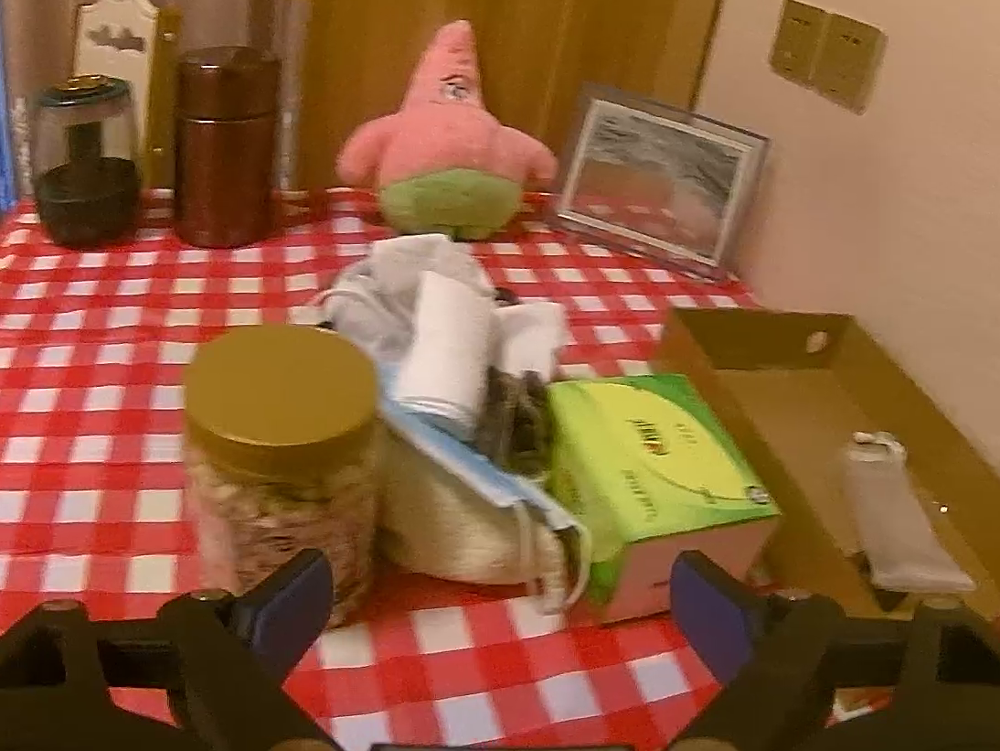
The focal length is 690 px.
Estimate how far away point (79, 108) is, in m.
0.526
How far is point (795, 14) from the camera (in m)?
0.622
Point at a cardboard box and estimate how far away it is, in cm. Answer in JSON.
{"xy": [645, 462], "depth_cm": 36.2}
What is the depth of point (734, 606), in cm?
10.8
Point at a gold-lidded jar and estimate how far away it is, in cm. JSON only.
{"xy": [284, 433], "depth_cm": 27.2}
